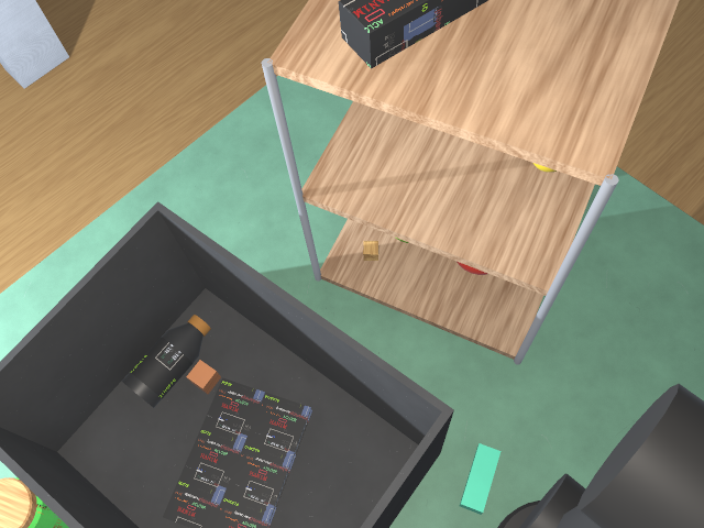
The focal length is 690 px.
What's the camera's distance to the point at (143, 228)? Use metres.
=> 0.770
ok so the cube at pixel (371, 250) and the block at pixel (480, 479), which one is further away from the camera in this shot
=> cube
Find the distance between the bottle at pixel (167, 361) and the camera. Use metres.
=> 0.870
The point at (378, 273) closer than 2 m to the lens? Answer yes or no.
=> yes
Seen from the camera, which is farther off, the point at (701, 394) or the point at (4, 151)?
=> point at (4, 151)
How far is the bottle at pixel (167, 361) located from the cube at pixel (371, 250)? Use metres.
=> 0.306
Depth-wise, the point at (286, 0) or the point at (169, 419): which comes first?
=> point at (169, 419)
